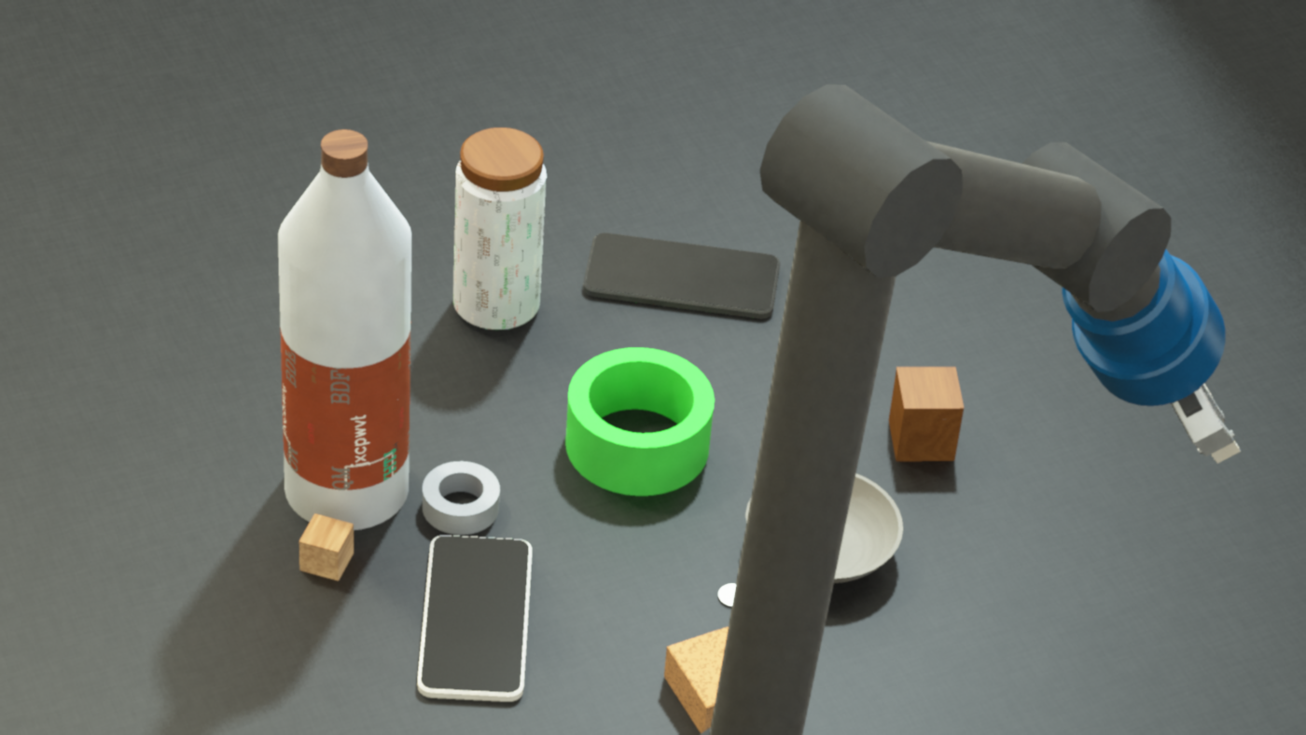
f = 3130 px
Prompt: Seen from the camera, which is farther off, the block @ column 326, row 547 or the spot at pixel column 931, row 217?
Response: block @ column 326, row 547

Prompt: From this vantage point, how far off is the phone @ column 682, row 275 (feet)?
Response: 7.9

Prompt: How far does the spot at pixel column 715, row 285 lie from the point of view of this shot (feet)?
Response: 7.9

